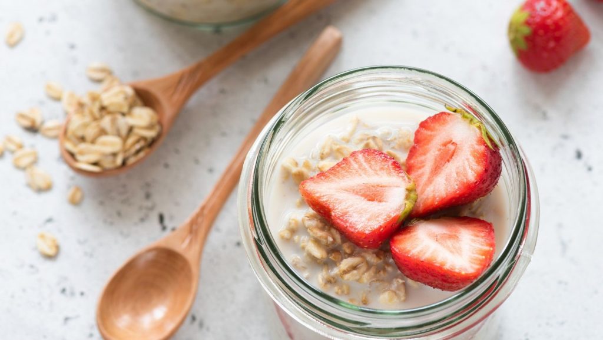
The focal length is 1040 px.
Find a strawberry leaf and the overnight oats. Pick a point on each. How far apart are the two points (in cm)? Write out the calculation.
Strawberry leaf: pixel (519, 30), depth ≈ 42.7 cm
Overnight oats: pixel (355, 191), depth ≈ 31.9 cm
Gap across the image ≈ 9.6 cm
Depth gap = 42.7 - 31.9 = 10.8 cm
Total distance = √(gap across the image² + depth gap²) = √(9.6² + 10.8²) = 14.4 cm
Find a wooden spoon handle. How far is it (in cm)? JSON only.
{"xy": [279, 100], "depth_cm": 42.2}
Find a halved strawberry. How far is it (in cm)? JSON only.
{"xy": [361, 196], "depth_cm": 31.8}
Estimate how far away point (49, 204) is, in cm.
43.2
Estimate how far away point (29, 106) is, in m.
0.45
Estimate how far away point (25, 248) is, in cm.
42.6
